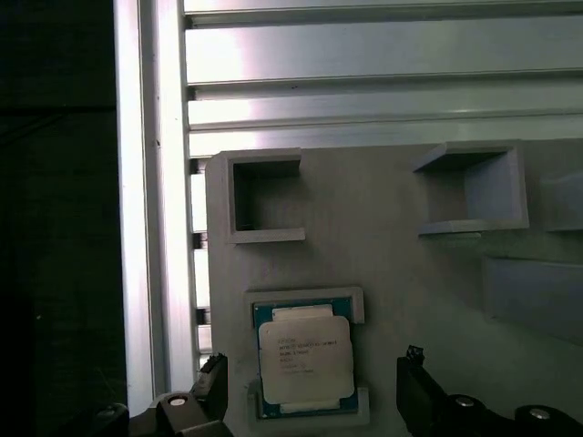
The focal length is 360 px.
Operator: width check, the grey holder block at (476, 191) vs 0.026 m: is it wider
Reply YES or NO.
Robot: YES
Operator: What distance is the grey holder block at (476, 191) from the camera at? (in m)
Robot: 0.177 m
